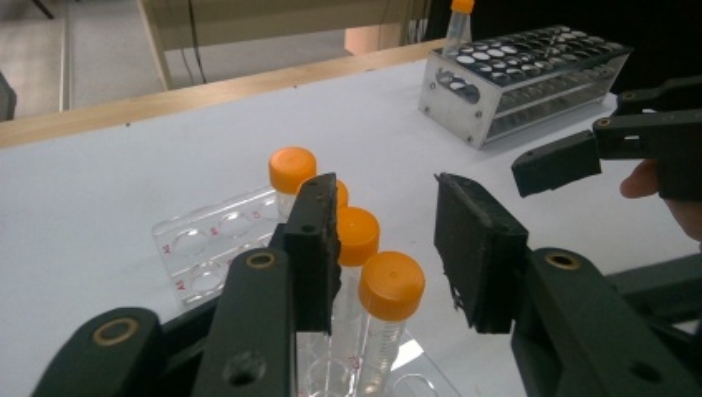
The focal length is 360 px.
check: width of the ribbed cap at x=391, y=285 < 0.93 cm?
1. Yes
2. No
2
Give me the depth of the ribbed cap at x=391, y=285.
1. 16.1 cm
2. 32.8 cm
3. 11.3 cm
4. 23.0 cm
3
